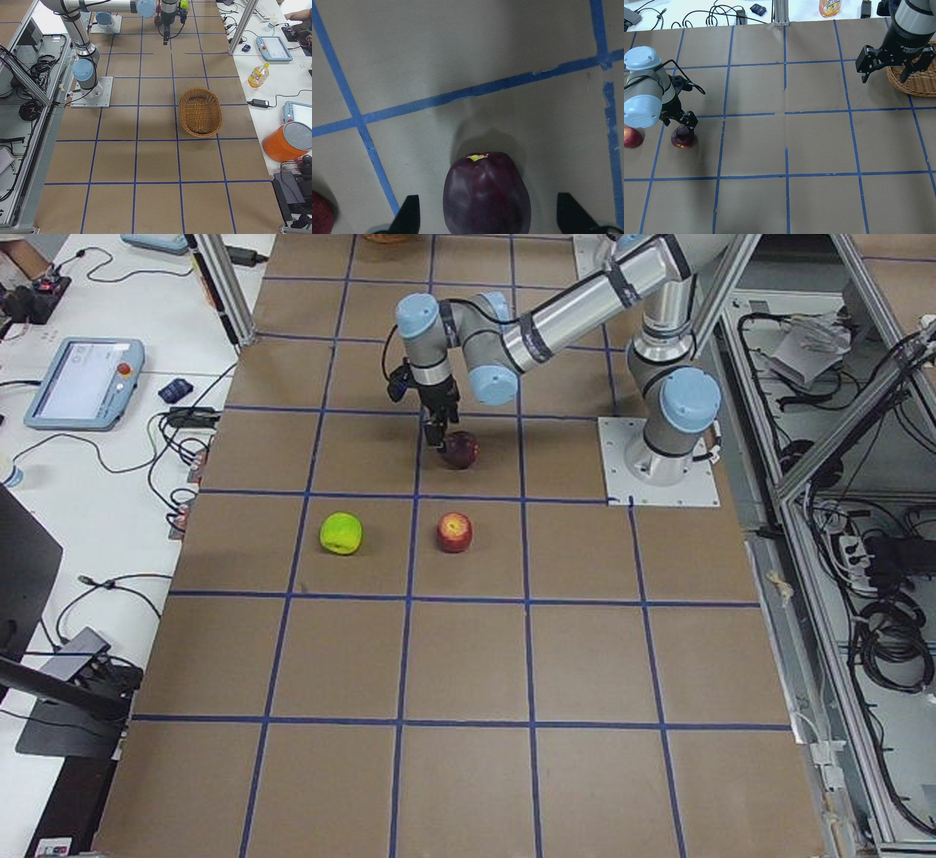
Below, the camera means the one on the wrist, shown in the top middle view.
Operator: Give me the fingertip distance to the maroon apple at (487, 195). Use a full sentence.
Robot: The maroon apple at (487, 195) sits 4 millimeters from the gripper's fingertips.
